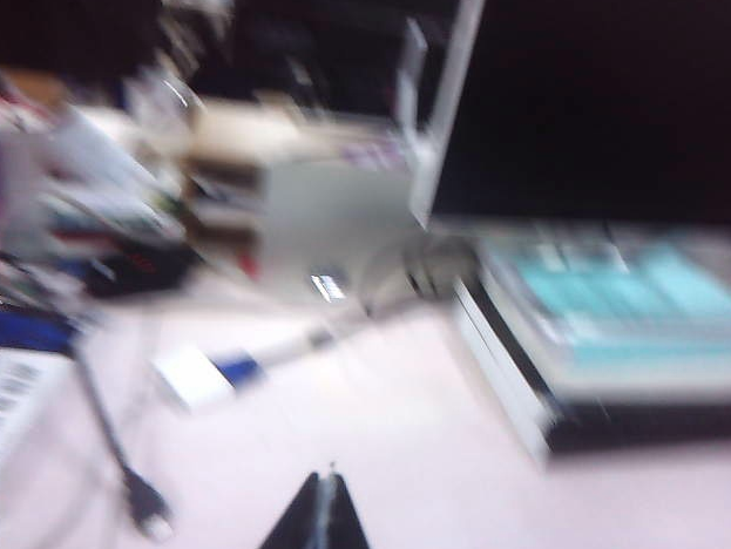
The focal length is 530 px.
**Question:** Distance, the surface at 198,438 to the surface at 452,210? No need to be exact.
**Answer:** 11 inches

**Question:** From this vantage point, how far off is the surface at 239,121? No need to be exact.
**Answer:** 29 inches

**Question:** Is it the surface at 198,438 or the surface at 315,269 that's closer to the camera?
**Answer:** the surface at 198,438

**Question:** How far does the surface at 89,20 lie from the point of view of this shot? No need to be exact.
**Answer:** 23 inches

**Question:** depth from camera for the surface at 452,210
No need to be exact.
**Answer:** 16 inches

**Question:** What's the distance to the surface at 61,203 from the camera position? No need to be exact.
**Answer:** 23 inches

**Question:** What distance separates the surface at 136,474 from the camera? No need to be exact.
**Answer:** 14 inches

